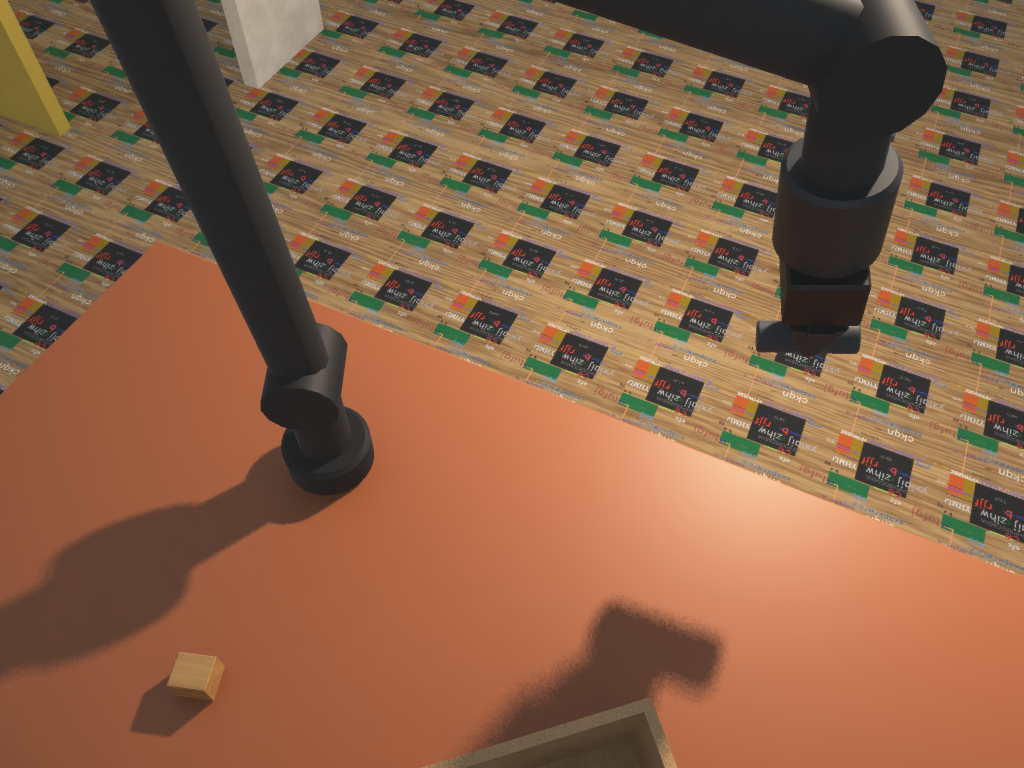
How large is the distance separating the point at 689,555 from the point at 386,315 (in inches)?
47.46

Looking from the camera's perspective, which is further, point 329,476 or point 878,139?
point 329,476

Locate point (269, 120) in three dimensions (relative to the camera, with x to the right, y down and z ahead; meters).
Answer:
(-0.629, -0.683, 2.154)

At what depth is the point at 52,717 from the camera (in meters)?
0.60

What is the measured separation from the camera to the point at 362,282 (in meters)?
1.83

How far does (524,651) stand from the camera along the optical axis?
2.073 feet

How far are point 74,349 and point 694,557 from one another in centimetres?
60.5

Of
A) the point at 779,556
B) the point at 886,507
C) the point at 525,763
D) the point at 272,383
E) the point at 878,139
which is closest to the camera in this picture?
the point at 878,139

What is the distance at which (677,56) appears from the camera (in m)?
2.35

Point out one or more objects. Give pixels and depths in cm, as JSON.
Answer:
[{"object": "block", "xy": [195, 676], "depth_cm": 59.4}]

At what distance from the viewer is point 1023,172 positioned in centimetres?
207.8

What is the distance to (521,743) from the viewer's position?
1.716 feet

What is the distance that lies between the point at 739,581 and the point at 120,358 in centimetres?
59.6

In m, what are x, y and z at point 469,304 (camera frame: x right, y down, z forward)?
(-0.092, -0.172, 1.797)

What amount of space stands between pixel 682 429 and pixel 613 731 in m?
1.10

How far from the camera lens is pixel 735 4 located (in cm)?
36.5

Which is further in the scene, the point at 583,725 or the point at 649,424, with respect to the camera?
the point at 649,424

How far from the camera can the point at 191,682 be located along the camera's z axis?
23.30 inches
